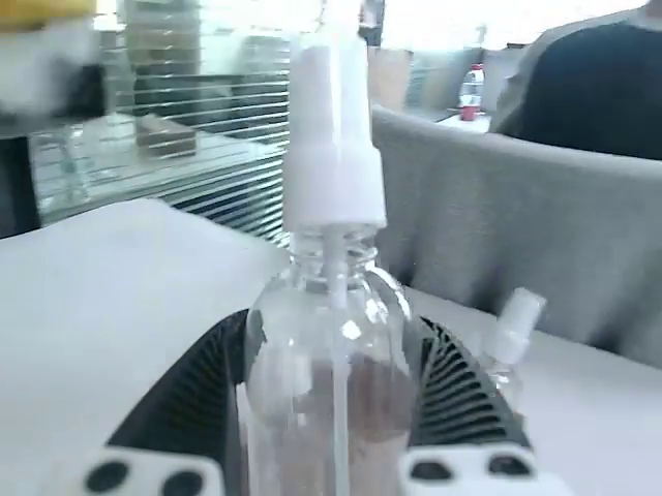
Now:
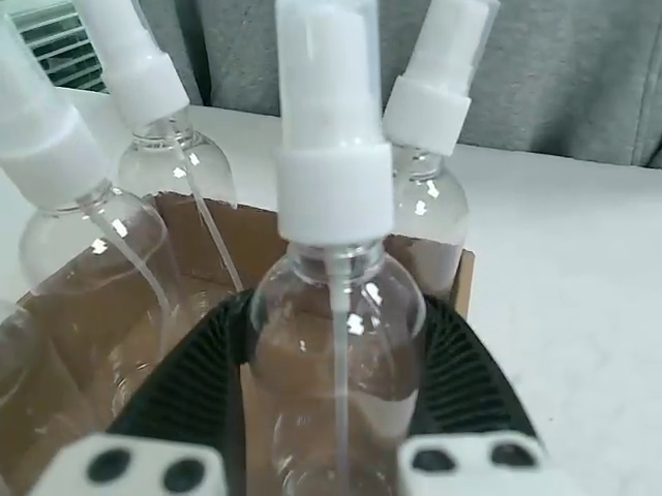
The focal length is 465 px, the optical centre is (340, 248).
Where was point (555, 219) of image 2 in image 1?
[623, 391]
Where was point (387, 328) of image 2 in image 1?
moved
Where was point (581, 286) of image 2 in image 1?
[632, 446]
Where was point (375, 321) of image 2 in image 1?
moved
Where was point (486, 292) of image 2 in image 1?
[559, 436]
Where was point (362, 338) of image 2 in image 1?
moved
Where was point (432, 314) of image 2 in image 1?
on the gripper
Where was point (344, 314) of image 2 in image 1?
moved
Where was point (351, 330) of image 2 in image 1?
moved
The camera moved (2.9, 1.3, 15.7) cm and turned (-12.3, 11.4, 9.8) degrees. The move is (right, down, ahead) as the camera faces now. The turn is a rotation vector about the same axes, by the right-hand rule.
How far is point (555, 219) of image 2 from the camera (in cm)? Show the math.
In image 1: (623, 391)
Lens distortion: small
With the camera's turn undone = (623, 391) rotated by (12.3, -11.4, -9.8) degrees = (512, 243)
Parallax in x = 512 − 555 = -43 px
Pixels from centre = 512 − 340 = 172 px
Depth = (focal length × move right − pixels from centre × move ahead) ÷ parallax = (465 × 2.9 − 172 × 15.7) ÷ (-43) = (1348.5 − 2700.4) ÷ (-43) = -1351.9 ÷ (-43) = 31.4 cm
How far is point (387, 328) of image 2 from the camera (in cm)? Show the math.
In image 1: it moved, so can't triangulate
Estimated depth ≈ 11.0 cm
